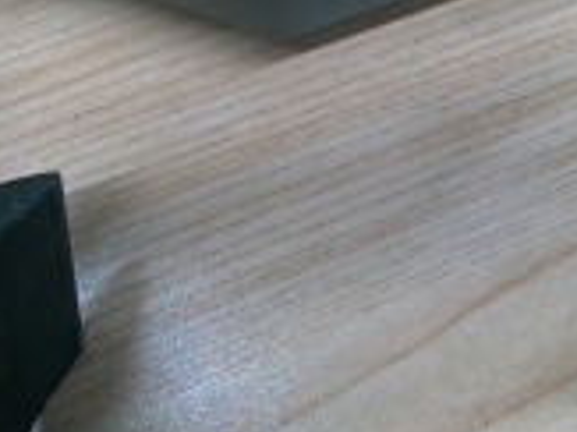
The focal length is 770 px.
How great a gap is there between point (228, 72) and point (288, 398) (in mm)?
50

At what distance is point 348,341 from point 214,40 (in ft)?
0.171

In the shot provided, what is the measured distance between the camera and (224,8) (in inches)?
4.16

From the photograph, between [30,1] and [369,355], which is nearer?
[369,355]

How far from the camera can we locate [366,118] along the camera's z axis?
0.114 m

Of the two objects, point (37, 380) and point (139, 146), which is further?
point (139, 146)

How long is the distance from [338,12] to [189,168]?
0.031m

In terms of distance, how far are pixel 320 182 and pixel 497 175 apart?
0.084 feet

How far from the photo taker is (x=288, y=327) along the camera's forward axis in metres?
0.102

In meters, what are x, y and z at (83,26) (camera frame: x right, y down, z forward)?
(-0.033, -0.030, 0.124)

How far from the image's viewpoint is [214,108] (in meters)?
0.116

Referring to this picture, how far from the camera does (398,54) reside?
0.118m

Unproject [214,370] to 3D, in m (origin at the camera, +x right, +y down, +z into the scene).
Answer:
(-0.009, 0.019, 0.100)

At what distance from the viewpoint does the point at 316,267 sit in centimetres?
10.5

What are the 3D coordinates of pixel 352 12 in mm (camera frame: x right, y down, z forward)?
(9, -29, 106)

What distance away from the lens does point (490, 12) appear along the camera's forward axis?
120mm

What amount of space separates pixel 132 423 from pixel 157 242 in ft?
0.079

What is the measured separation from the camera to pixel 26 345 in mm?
82

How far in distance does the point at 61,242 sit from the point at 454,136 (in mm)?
57

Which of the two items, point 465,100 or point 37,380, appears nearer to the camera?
point 37,380

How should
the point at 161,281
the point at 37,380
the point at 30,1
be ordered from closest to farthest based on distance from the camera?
1. the point at 37,380
2. the point at 161,281
3. the point at 30,1

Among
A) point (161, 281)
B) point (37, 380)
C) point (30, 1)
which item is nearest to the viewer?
point (37, 380)

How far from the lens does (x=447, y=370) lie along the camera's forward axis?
0.098 metres
